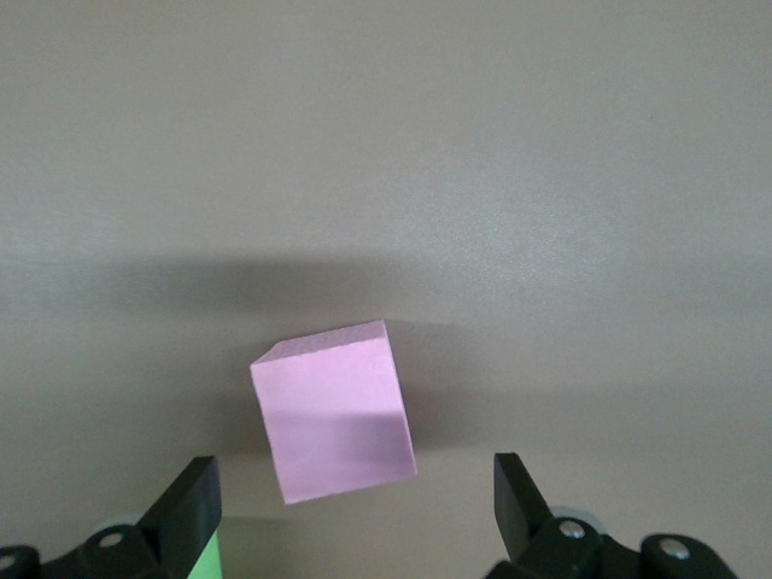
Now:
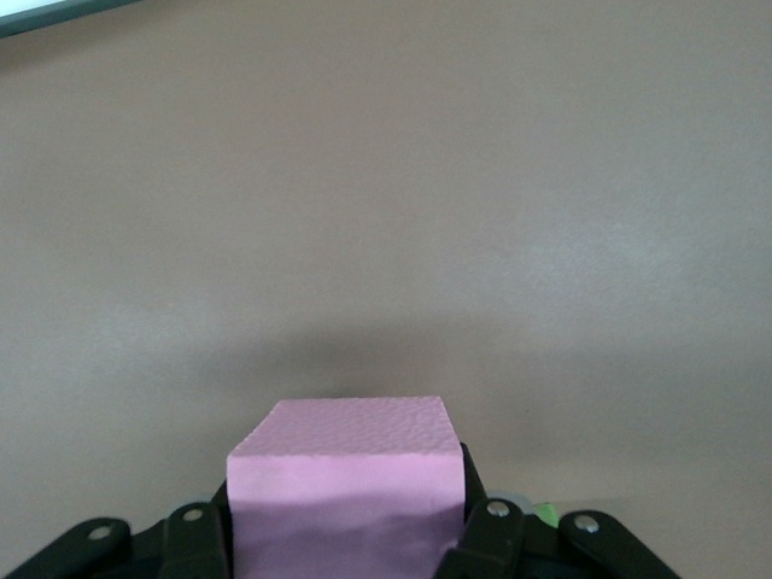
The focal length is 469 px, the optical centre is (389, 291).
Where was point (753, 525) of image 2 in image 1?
[404, 560]
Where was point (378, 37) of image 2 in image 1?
out of view
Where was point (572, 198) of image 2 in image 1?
[293, 198]
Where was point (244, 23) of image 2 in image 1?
out of view
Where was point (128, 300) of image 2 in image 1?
out of view
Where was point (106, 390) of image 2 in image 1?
out of view
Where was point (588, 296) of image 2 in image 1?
[290, 309]
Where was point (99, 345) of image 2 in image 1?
out of view
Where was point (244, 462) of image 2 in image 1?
moved
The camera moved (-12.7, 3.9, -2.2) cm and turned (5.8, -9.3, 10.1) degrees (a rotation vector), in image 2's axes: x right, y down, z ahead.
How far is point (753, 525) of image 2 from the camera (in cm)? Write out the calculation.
Match in image 1: (404, 560)
Lens distortion: small
Corrected for the turn = (404, 560) rotated by (-5.8, 9.3, -10.1) degrees = (541, 621)
Shift in x = 541 - 753 = -212 px
Pixels from centre = 541 - 389 = 152 px
Depth = (focal length * move right - pixels from centre * move ahead) / shift = (469 * (-12.7) - 152 * (-2.2)) / (-212) = (-5956.3 - (-334.4)) / (-212) = -5621.9 / (-212) = 26.5 cm
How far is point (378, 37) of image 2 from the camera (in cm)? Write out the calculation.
Match in image 1: out of view, so can't triangulate
Depth ~ 30.3 cm
